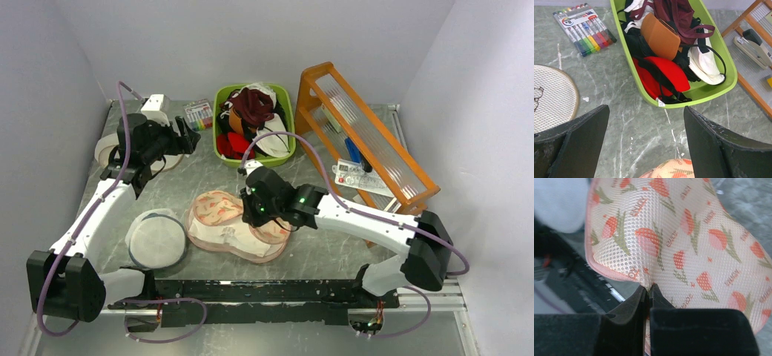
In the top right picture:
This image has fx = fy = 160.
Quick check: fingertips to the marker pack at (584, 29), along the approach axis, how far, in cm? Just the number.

29.7

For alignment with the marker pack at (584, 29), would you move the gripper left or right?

left

